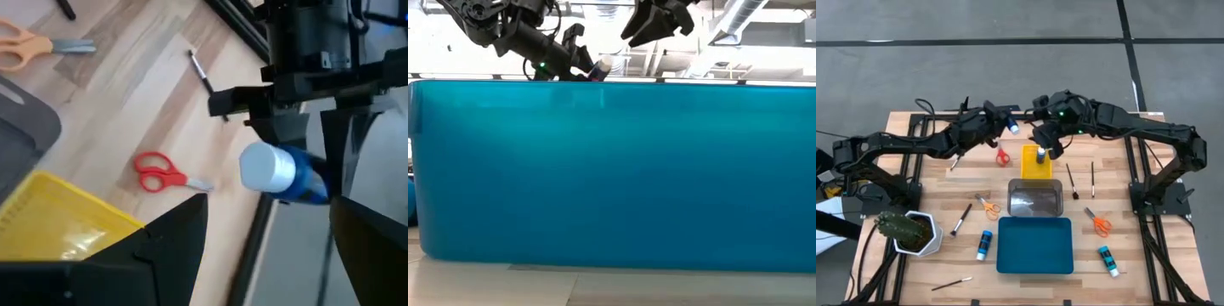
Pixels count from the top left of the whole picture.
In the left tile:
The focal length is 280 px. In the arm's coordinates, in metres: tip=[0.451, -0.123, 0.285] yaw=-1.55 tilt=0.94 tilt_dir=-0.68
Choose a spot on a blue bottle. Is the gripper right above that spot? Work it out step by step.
Blue bottle: pixel (284, 172)
Where the gripper would land: (81, 231)
Error right in the image ≈ 0.034 m
Error up in the image ≈ 0.023 m
Image right, in the arm's axes = (cos(yaw), sin(yaw)) = (cos(-1.55), sin(-1.55)) = (0.021, -1.000)
Image up, in the arm's axes = (-sin(yaw), cos(yaw)) = (1.000, 0.021)
Move = error right * image right + error up * image up = 0.034 * (0.021, -1.000) + 0.023 * (1.000, 0.021) = (0.024, -0.034) m
Target = tip + move = (0.451, -0.123) + (0.024, -0.034) = (0.475, -0.157) m
Length of the move = sqrt(0.024^2 + (-0.034)^2) = 0.042 m
Lined up (within 0.02 m)? 0.042 >= 0.02, so no
